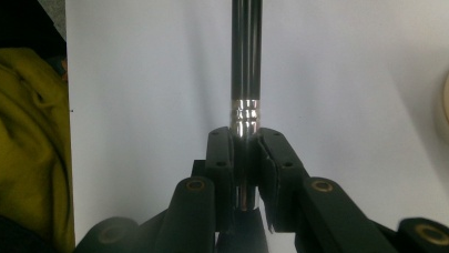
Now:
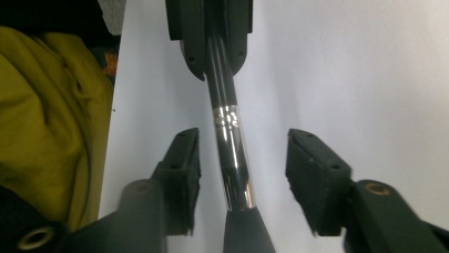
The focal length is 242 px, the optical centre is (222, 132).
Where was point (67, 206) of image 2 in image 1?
[49, 213]
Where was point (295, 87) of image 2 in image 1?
hidden
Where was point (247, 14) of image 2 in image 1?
moved
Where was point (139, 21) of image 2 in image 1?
[81, 19]
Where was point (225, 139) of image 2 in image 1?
moved
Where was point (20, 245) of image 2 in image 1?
on the gripper
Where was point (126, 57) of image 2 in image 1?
[75, 56]
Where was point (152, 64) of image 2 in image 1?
[101, 59]
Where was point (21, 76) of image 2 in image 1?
out of view
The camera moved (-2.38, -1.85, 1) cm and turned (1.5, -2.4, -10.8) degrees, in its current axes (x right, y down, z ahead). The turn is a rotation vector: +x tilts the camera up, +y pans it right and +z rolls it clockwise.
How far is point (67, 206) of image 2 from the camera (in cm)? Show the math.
Match in image 1: (49, 213)
Lens distortion: small
Without the rotation = (49, 213) rotated by (-1.5, 2.4, 10.8) degrees = (50, 185)
Parallax in y = 185 - 206 = -21 px
Pixels from centre = 185 - 132 = 53 px
Depth = (focal length * move down - pixels from centre * move ahead) / parallax = (242 * (-1.85) - 53 * 1) / (-21) = (-447.7 - 53) / (-21) = -500.7 / (-21) = 23.8 cm
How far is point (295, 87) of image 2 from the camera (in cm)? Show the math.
Match in image 1: hidden, so can't triangulate
Depth by eye ~ 19.2 cm
